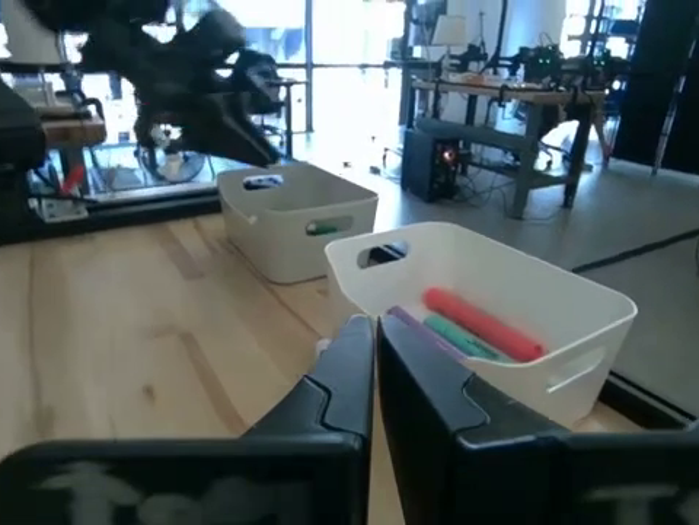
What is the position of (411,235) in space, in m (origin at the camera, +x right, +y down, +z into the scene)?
(0.057, -0.025, 0.440)

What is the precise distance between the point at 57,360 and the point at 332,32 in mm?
4938

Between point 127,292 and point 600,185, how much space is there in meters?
4.358

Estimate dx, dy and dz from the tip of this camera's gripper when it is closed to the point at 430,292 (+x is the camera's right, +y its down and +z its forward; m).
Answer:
(0.068, 0.010, 0.340)

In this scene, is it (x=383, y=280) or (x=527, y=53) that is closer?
(x=383, y=280)

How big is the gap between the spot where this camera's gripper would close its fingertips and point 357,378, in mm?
36

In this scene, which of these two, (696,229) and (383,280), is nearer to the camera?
(383,280)

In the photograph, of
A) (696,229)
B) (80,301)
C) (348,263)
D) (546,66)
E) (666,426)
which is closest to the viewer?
(666,426)

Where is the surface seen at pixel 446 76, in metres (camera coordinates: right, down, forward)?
(0.755, -1.450, 3.716)

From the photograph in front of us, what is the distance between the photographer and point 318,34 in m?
4.678

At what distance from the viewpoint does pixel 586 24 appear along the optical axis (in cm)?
410.0

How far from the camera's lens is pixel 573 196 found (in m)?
3.569

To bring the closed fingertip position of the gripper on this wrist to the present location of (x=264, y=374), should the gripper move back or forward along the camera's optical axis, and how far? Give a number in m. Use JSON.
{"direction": "forward", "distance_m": 0.254}

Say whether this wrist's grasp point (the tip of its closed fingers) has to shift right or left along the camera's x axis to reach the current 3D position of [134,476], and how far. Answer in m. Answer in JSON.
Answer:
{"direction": "left", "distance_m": 0.023}

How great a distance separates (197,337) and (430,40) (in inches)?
150.55

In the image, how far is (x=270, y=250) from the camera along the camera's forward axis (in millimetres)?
484

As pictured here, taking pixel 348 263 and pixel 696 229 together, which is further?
pixel 696 229

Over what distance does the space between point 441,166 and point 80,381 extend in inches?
136.03

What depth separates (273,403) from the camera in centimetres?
33.5

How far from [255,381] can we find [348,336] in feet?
0.927

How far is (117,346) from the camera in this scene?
38.7 cm

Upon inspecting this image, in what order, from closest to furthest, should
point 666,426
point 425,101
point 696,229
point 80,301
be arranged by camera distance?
point 666,426 → point 80,301 → point 696,229 → point 425,101

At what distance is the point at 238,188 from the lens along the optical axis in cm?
61.7

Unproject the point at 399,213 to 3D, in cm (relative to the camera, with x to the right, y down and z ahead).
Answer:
(34.3, -33.6, 328.1)

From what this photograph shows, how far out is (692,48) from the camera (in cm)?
393.4

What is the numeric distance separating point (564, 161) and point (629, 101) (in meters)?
1.326

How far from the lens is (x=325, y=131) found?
5060 mm
